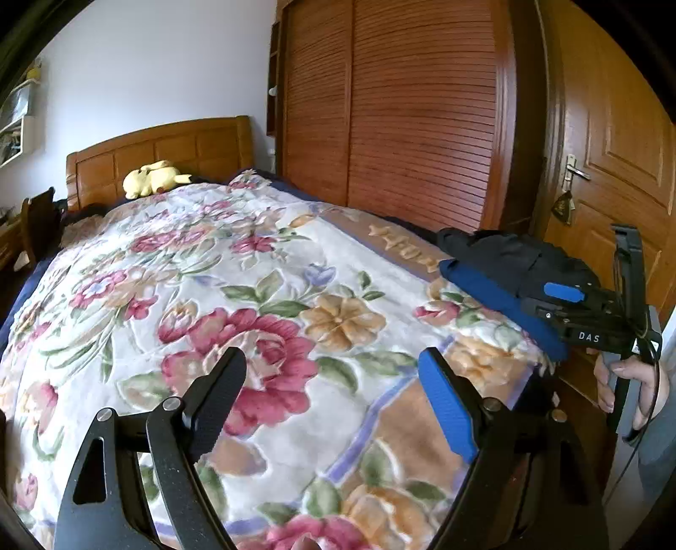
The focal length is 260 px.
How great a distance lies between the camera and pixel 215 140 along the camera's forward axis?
1488mm

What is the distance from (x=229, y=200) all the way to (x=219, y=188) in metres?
0.210

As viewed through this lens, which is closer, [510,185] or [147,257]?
[510,185]

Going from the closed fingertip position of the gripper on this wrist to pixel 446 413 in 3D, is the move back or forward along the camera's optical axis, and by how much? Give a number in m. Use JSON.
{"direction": "back", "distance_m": 0.047}

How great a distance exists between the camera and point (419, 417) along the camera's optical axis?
28.7 cm

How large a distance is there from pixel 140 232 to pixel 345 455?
1140mm

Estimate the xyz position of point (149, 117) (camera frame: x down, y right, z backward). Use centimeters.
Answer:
(-113.6, -123.0, -117.5)

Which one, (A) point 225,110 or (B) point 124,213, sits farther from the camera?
(A) point 225,110

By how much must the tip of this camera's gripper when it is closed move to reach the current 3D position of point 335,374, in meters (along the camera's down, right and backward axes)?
(0.095, 0.007, -0.232)

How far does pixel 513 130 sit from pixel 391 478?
75.9 centimetres

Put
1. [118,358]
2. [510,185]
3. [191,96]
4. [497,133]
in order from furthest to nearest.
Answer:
[191,96]
[510,185]
[497,133]
[118,358]

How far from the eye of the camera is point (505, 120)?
45.8 centimetres

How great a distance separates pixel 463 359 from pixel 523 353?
0.109 m

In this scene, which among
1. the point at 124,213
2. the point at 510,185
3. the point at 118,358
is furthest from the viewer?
the point at 124,213

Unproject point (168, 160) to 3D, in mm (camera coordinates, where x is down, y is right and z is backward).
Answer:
(-824, -1074, -1341)

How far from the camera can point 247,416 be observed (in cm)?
29.3

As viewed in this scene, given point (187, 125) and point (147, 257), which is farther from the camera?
point (187, 125)

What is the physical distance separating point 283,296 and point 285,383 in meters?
0.217

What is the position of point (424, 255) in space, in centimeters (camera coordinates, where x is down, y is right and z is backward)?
(-7.4, 23.8, -62.6)

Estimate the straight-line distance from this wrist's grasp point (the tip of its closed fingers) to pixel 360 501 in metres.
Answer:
0.192

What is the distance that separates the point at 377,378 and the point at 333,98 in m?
1.175

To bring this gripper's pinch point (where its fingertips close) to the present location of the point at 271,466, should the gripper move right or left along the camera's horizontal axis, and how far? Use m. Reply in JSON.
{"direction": "left", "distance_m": 0.065}

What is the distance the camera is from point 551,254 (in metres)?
0.366

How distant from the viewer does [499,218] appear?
0.595m

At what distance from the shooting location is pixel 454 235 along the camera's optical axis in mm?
456

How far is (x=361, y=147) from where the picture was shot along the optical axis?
0.952 metres

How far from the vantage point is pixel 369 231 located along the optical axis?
710mm
